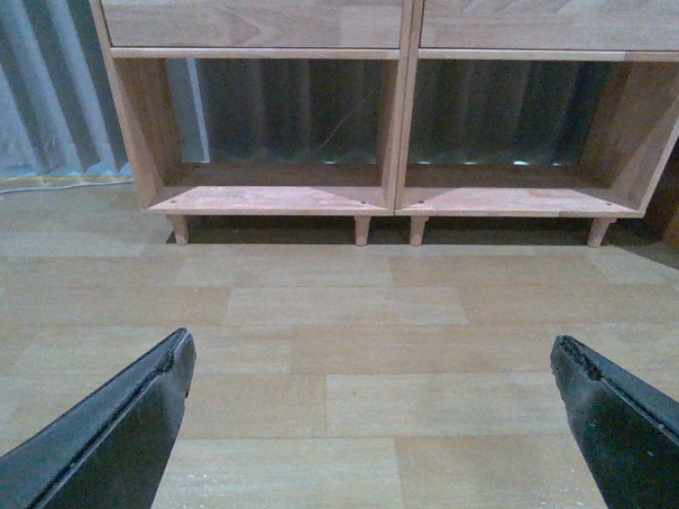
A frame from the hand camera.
**Question:** Estimate the distance from the camera to the spot at <226, 248>.
**Answer:** 1139 mm

**Question:** Give the pixel coordinates of a shelf. It may not be in the frame, in which case answer not visible.
**Answer:** <398, 148>

**Question:** Judging from the image, how far is the spot at <93, 112> from the spot at <66, 3>?
**Answer:** 273 mm

